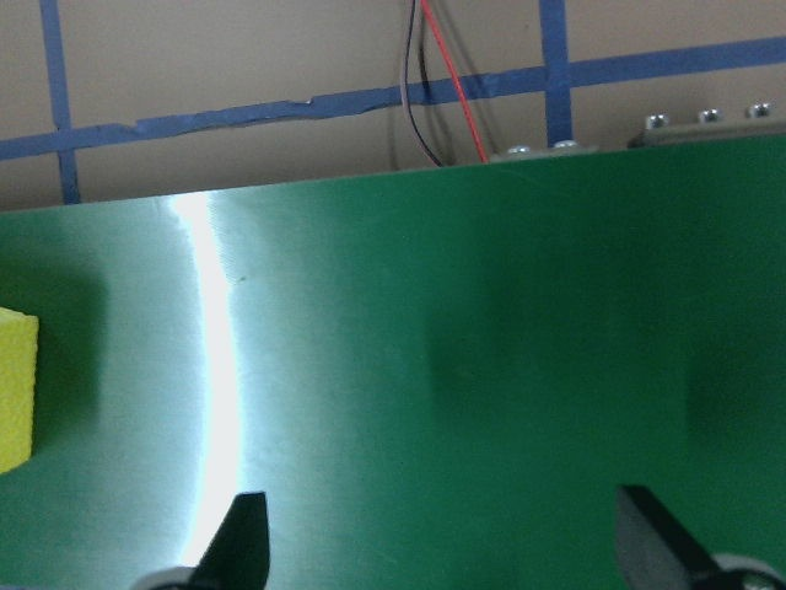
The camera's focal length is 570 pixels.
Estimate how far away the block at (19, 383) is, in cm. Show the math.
Actual span ≈ 6.1 cm
Endpoints: (19, 312), (19, 465)
Span in the image = 465 − 312 = 153 px
Distance from the camera = focal length × actual span / span in the image = 570 × 6.1 / 153 = 22.7 cm
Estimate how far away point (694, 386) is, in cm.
17.1
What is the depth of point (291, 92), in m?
0.258
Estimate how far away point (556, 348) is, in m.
0.178
